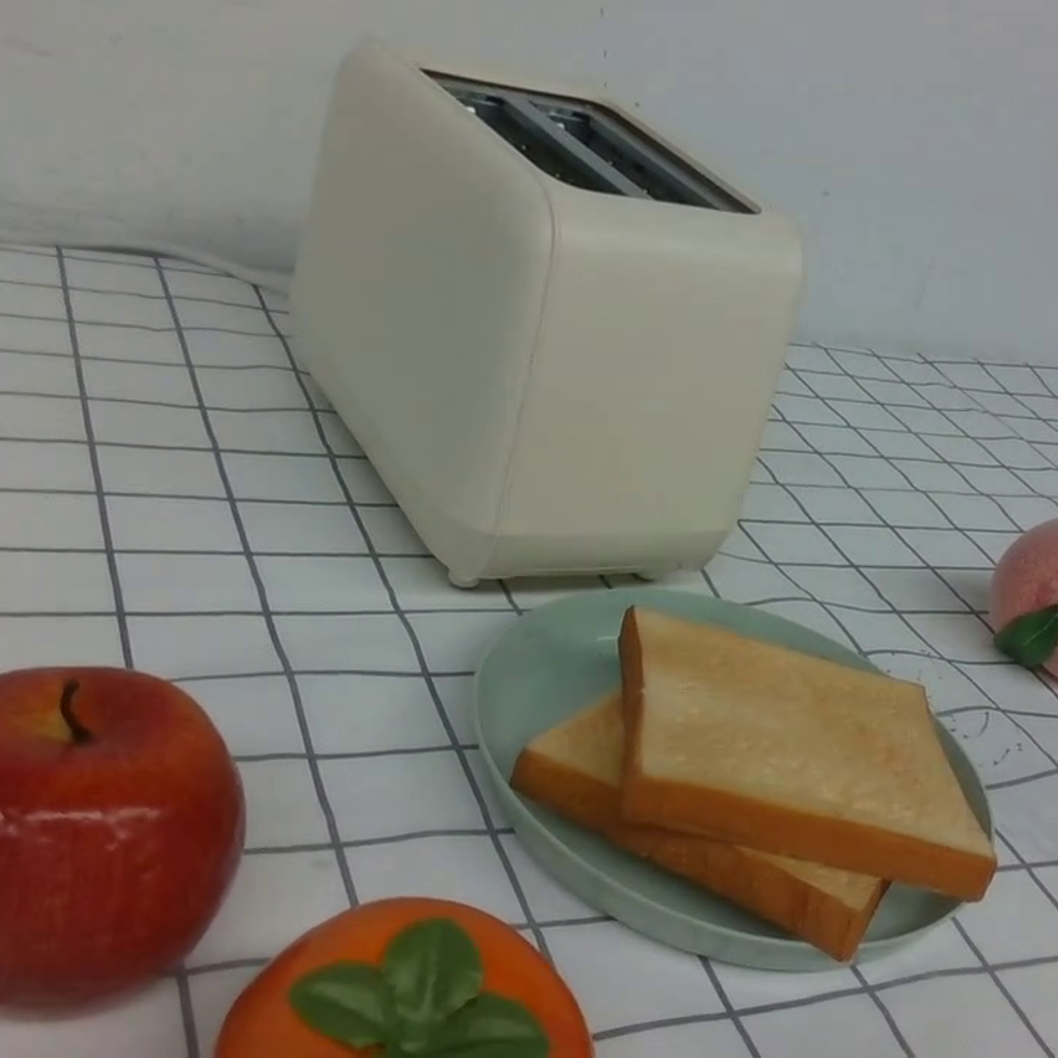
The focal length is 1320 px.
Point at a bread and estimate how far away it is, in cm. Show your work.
Location: (781, 761)
Edge pixels: (623, 713), (961, 789)
Size in pixels = sqrt((961 - 623)**2 + (789 - 713)**2) = 346 px
Actual size ~ 11.0 cm
Depth = focal length * actual size / size in pixels = 1320 * 11.0 / 346 = 42.0 cm
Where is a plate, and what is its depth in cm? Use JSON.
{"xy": [553, 666], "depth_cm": 49.2}
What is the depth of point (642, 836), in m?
0.396
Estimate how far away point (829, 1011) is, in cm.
39.7
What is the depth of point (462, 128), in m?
0.483
